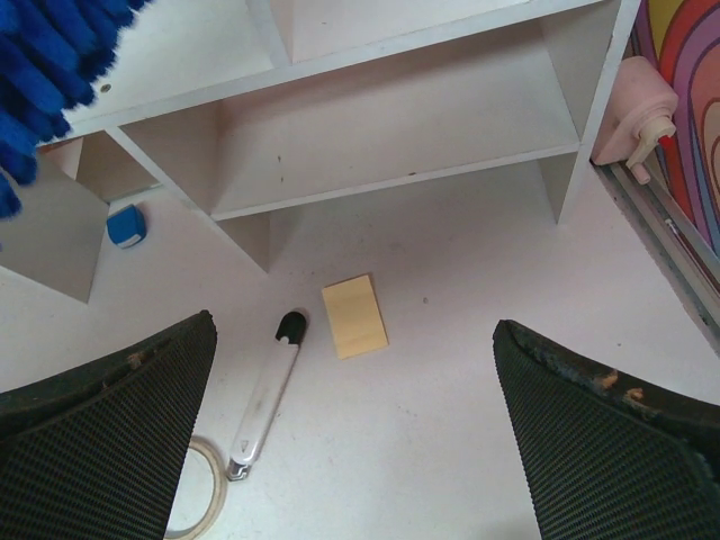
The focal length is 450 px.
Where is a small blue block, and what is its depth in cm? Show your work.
Location: (126, 224)
Endpoints: (109, 236), (143, 219)
Size in the image = √((143 − 109)² + (236 − 219)²) = 38 px
True size ≈ 4.7 cm
Depth = focal length × true size / size in the image = 450 × 4.7 / 38 = 55.7 cm
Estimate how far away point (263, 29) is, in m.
0.240
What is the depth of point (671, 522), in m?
0.069
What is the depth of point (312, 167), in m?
0.388
